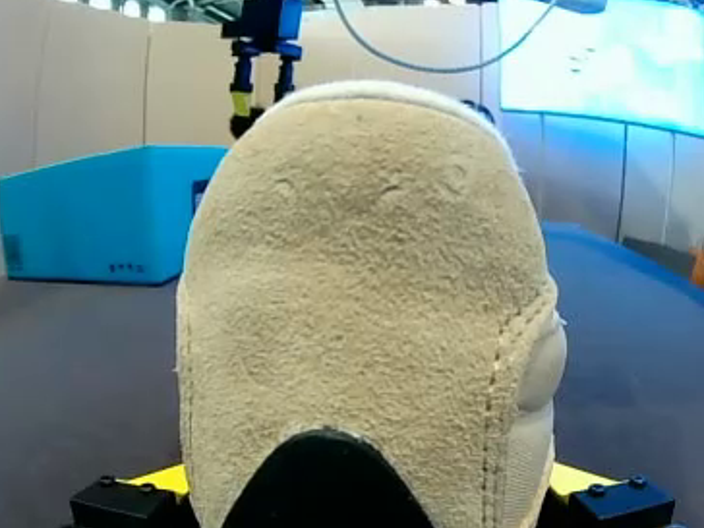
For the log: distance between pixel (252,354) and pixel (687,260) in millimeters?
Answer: 1599
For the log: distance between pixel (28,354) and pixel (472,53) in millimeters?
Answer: 2340
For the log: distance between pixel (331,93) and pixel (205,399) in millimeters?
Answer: 56
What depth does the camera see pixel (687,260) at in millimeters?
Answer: 1106
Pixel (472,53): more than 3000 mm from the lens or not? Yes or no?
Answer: No.
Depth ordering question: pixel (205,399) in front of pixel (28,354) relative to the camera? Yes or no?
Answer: Yes.
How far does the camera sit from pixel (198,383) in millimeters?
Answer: 67
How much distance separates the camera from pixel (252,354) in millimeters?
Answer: 62
